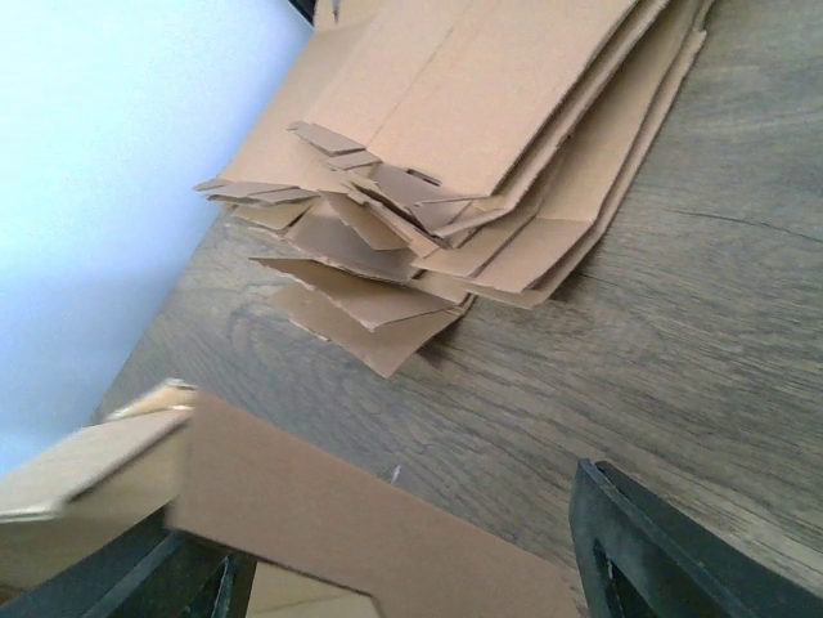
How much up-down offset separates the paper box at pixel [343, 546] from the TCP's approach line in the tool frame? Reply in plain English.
In the gripper frame, the paper box at pixel [343, 546]'s up/down displacement from the approach line is 0.004 m down.

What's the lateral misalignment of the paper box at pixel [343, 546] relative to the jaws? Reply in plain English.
Laterally, the paper box at pixel [343, 546] lies away from the gripper tips by 0.013 m left.

